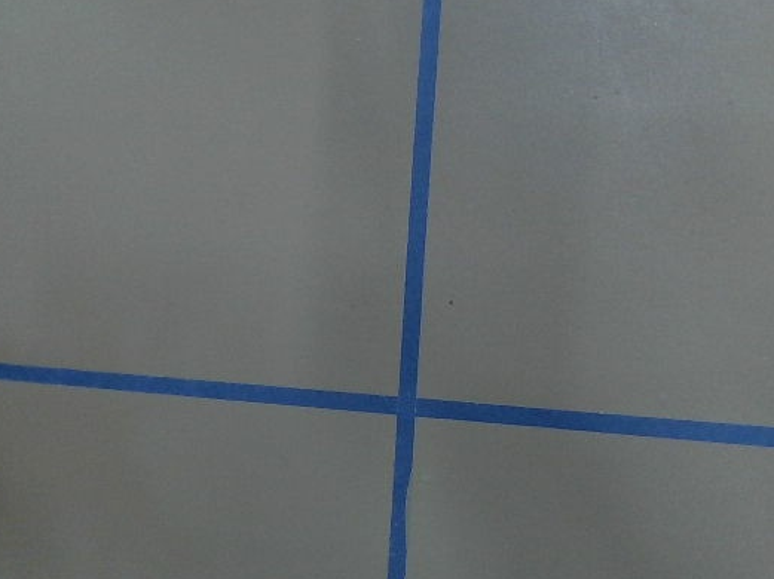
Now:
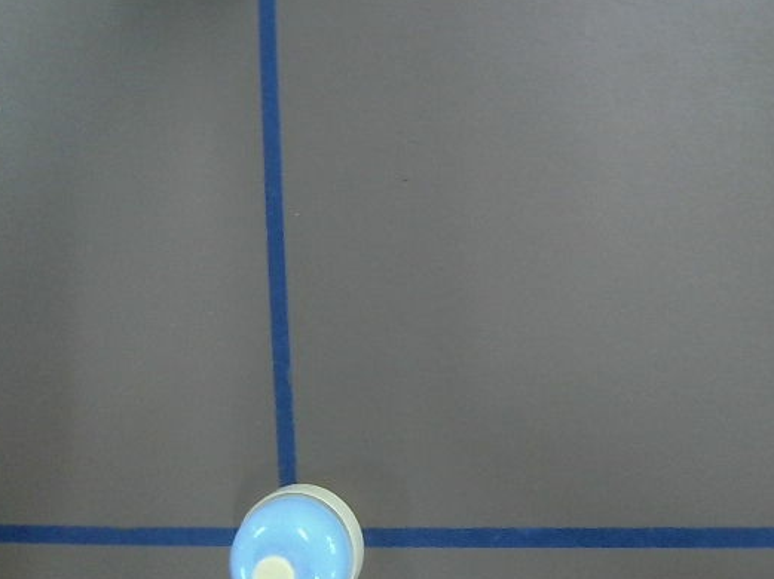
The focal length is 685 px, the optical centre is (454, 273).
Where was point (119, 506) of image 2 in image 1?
out of view
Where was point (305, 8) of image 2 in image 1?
out of view
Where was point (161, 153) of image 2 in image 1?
out of view
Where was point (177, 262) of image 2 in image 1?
out of view
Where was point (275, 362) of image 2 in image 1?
out of view
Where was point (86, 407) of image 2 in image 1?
out of view
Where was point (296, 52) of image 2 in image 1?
out of view
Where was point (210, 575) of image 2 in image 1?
out of view
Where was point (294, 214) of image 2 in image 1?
out of view
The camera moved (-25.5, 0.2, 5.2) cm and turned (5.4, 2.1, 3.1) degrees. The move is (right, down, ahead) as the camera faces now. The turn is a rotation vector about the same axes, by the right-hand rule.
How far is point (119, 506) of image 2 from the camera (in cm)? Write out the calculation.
Same point in image 1: out of view, so can't triangulate
Depth ≈ 36.1 cm
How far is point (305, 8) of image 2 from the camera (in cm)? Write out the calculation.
Same point in image 1: out of view, so can't triangulate
Depth ≈ 37.1 cm
